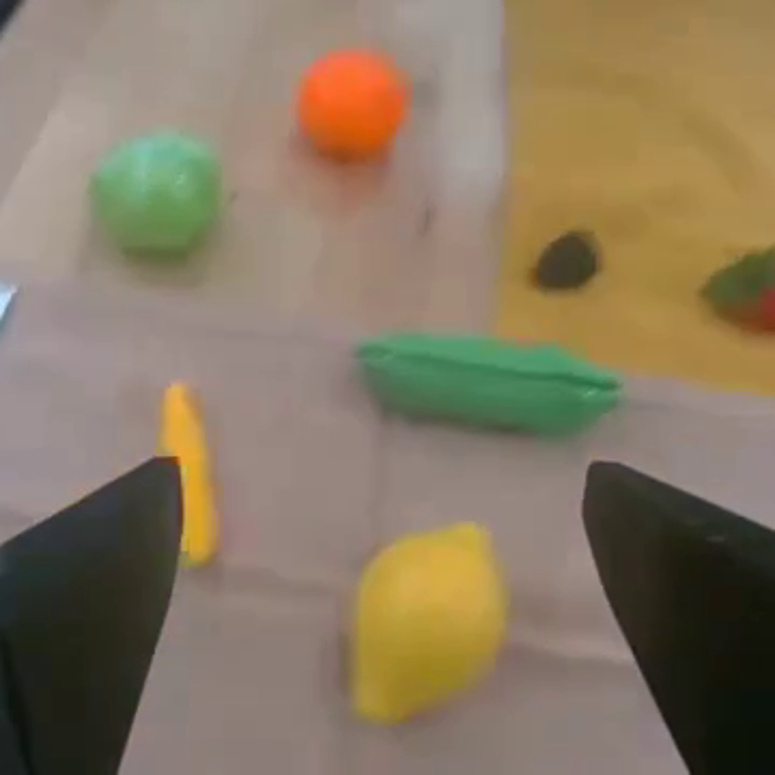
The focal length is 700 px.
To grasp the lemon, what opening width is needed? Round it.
4 cm
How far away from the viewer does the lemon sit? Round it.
19 cm
